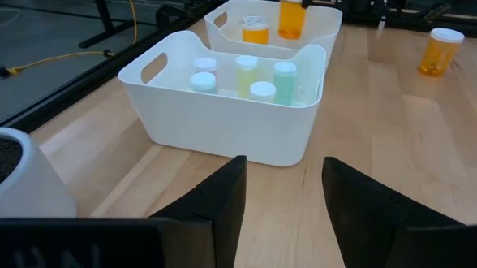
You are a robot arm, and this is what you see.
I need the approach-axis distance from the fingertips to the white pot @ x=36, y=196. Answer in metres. About 0.050 m.
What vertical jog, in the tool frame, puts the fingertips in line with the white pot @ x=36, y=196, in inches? Down by 1.9 in.
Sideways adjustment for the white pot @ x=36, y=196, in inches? Left by 6.3 in.
